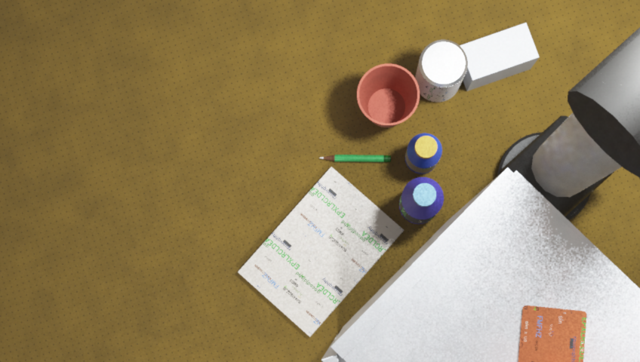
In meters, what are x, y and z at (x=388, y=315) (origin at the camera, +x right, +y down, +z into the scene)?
(0.058, 0.115, 0.922)

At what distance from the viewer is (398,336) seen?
920 millimetres

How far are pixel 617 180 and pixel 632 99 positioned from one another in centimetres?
71.0

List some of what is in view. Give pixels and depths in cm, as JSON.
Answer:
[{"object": "bottle", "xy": [421, 200], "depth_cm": 141.5}]

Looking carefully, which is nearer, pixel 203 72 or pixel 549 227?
pixel 549 227

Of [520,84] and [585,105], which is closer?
[585,105]

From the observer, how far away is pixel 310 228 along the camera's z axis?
1.566 m

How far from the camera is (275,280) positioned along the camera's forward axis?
1560 mm

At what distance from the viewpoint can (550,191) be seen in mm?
1386

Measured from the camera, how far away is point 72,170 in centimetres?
159.8

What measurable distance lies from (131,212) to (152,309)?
0.145 meters

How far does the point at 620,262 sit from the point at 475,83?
331mm

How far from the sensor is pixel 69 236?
1.587 meters

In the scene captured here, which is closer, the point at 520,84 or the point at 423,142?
the point at 423,142

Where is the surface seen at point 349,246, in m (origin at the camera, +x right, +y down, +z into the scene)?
(0.042, 0.095, 1.561)

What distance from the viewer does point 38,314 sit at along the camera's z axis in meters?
1.577

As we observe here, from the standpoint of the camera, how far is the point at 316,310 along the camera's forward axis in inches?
61.16

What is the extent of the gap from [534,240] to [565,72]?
715 mm
